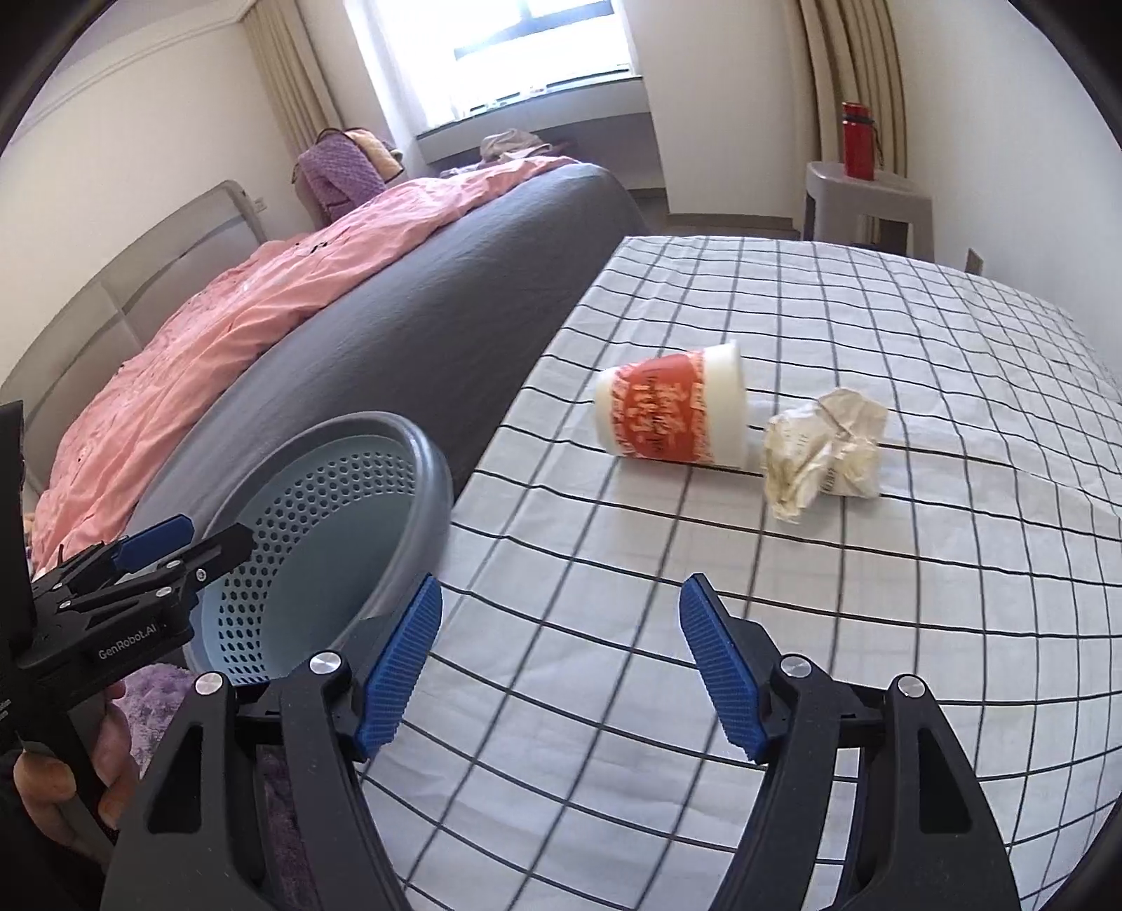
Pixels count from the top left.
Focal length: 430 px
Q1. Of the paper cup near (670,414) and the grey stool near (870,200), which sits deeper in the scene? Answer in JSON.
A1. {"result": "grey stool"}

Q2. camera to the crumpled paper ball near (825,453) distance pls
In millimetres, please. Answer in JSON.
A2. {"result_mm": 190}

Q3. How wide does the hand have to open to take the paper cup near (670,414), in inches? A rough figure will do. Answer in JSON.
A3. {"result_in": 2}

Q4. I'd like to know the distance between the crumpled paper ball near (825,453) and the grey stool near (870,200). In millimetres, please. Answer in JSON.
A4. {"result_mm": 834}

